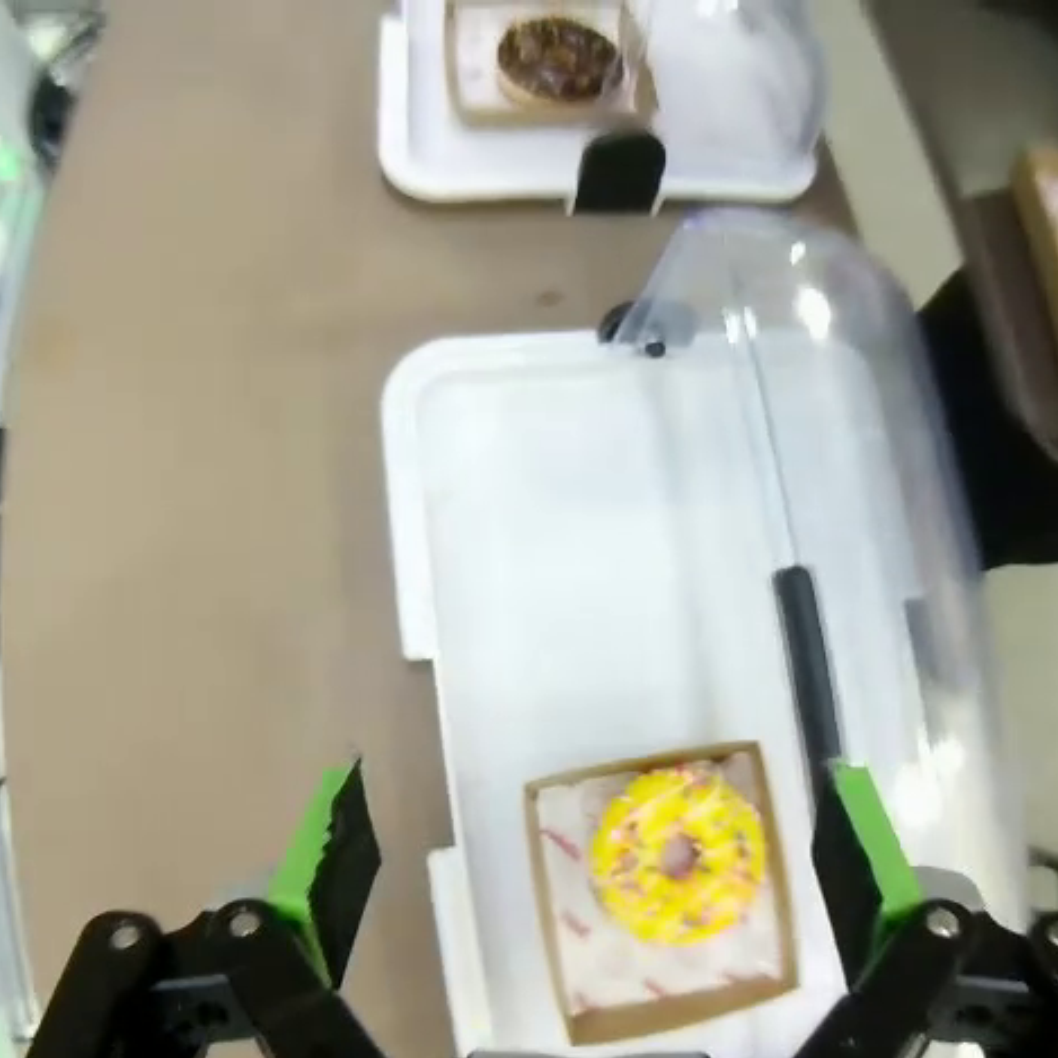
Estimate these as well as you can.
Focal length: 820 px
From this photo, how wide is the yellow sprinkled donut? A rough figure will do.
Approximately 9 centimeters.

